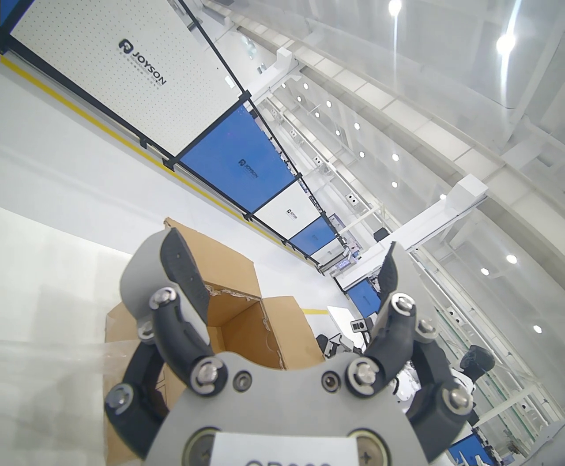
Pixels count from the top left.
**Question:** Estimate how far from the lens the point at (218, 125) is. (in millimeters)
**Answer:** 2308 mm

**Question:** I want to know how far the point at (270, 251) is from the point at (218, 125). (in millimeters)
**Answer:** 2164 mm

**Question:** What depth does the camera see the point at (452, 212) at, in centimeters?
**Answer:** 685 cm

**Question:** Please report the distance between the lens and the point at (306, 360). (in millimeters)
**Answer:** 544 mm

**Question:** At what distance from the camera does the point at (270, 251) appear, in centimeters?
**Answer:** 377 cm

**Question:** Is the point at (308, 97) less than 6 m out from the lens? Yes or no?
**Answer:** no

